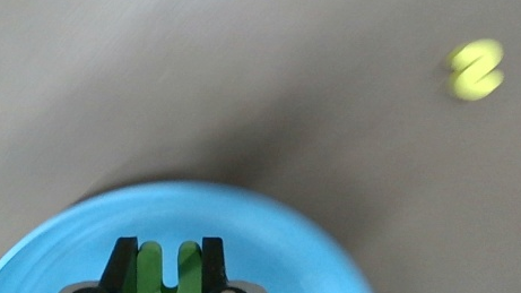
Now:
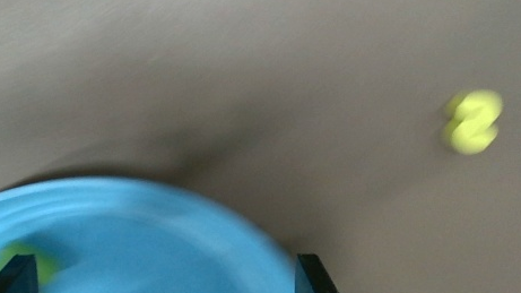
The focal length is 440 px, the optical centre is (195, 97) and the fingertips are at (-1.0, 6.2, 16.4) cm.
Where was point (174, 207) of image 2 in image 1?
[221, 204]
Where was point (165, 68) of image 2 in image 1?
[179, 80]
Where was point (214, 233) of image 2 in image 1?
[261, 223]
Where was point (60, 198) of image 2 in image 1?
[121, 209]
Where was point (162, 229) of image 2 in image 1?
[215, 224]
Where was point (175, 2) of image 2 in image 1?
[174, 21]
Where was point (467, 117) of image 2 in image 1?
[469, 67]
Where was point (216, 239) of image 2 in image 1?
[264, 228]
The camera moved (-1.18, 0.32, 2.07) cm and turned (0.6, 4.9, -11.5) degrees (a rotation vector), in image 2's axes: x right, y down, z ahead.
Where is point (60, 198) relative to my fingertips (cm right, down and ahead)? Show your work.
In image 1: (121, 209)
Lens distortion: small
Without the rotation = (121, 209) rotated by (-0.6, -4.9, 11.5) degrees = (60, 195)
Parallax in y = 195 − 198 = -3 px, too small to triangulate
Depth by eye ≈ 17.1 cm
Right of the camera = (x − centre x) × depth ÷ focal length = (60 − 195) × 17.1 ÷ 440 = -5.2 cm
Down from the camera = (y − centre y) × depth ÷ focal length = (198 − 97) × 17.1 ÷ 440 = 3.9 cm
Offset = (right, down, depth) − fingertips = (-5.2, 3.9, 17.1) − (-1.0, 6.2, 16.4) = (-4.2, -2.3, 0.7) cm
Between the fingers? no
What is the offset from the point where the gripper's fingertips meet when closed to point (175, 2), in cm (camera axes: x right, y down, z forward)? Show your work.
In image 1: (174, 21)
Lens distortion: small
Without the rotation = (174, 21) rotated by (-0.6, -4.9, 11.5) degrees = (152, 19)
Parallax in x = 152 − 175 = -23 px
Pixels from centre = 152 − 195 = -43 px
Depth = (focal length × move right − pixels from centre × move ahead) ÷ parallax = (440 × (-1.18) − (-43) × 2.07) ÷ (-23) = (-519.2 − (-89.01)) ÷ (-23) = -430.19 ÷ (-23) = 18.7 cm
Right of the camera = (x − centre x) × depth ÷ focal length = (175 − 195) × 18.7 ÷ 440 = -0.8 cm
Down from the camera = (y − centre y) × depth ÷ focal length = (2 − 97) × 18.7 ÷ 440 = -4.0 cm
Offset = (right, down, depth) − fingertips = (-0.8, -4.0, 18.7) − (-1.0, 6.2, 16.4) = (0.2, -10.2, 2.3) cm
Between the fingers? no
